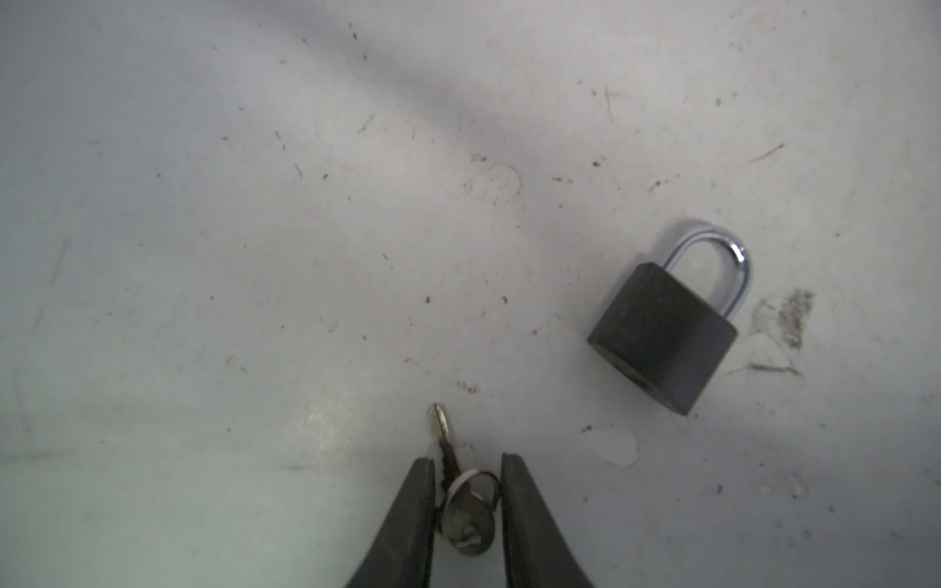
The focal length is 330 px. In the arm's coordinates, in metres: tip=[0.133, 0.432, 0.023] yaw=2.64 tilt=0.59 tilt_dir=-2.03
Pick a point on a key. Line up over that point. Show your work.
Key: at (467, 513)
Spot straight below the gripper: (461, 473)
Offset right in the image ~ 0.003 m
Offset up in the image ~ -0.009 m
Image right, in the arm's axes = (cos(yaw), sin(yaw)) = (cos(2.64), sin(2.64)) = (-0.877, 0.481)
Image up, in the arm's axes = (-sin(yaw), cos(yaw)) = (-0.481, -0.877)
Move = offset right * image right + offset up * image up = 0.003 * (-0.877, 0.481) + (-0.009) * (-0.481, -0.877) = (0.002, 0.009) m
New position = tip + move = (0.133, 0.432) + (0.002, 0.009) = (0.135, 0.441) m
Distance to move = sqrt(0.002**2 + 0.009**2) = 0.009 m
Lined up before moving (within 0.02 m)? 0.009 < 0.02, so yes
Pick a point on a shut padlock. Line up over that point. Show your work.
Shut padlock: at (661, 330)
Spot straight below the gripper: (461, 473)
Offset right in the image ~ 0.056 m
Offset up in the image ~ 0.037 m
Image right, in the arm's axes = (cos(yaw), sin(yaw)) = (cos(2.64), sin(2.64)) = (-0.877, 0.481)
Image up, in the arm's axes = (-sin(yaw), cos(yaw)) = (-0.481, -0.877)
Move = offset right * image right + offset up * image up = 0.056 * (-0.877, 0.481) + 0.037 * (-0.481, -0.877) = (-0.067, -0.006) m
New position = tip + move = (0.133, 0.432) + (-0.067, -0.006) = (0.066, 0.426) m
Distance to move = sqrt((-0.067)**2 + (-0.006)**2) = 0.067 m
Lined up before moving (within 0.02 m)? 0.067 >= 0.02, so no
